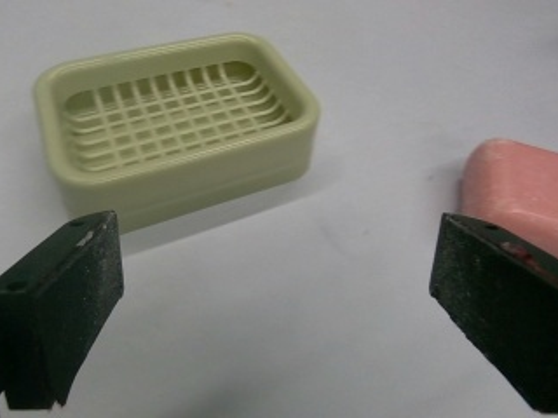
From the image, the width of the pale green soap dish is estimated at 0.119 metres.
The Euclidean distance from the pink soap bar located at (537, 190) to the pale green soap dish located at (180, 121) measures 0.162 metres.
